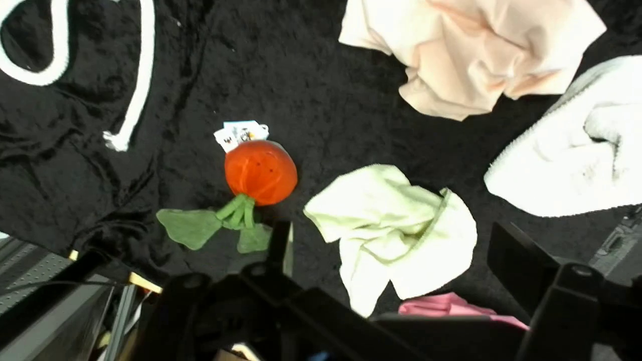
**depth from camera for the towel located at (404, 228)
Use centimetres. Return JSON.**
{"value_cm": 44.7}

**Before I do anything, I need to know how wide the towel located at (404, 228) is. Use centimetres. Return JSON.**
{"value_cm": 16.1}

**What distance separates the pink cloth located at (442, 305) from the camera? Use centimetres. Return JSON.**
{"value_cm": 48.0}

